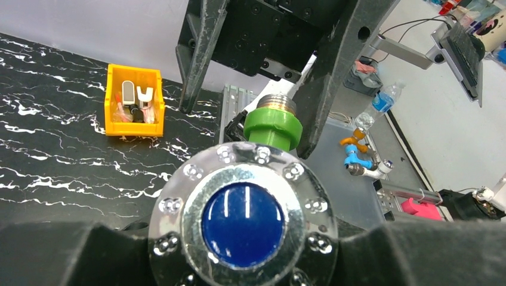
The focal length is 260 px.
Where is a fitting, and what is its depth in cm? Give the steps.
Pixel: (272, 126)
Edges: (248, 113), (302, 128)
Size in the image = √((302 − 248)² + (128 − 113)²) = 56 px
Actual size ≈ 2.6 cm
Depth = focal length × actual size / size in the image = 260 × 2.6 / 56 = 12.1 cm
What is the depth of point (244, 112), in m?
0.559
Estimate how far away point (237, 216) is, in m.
0.086
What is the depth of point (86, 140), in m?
0.554
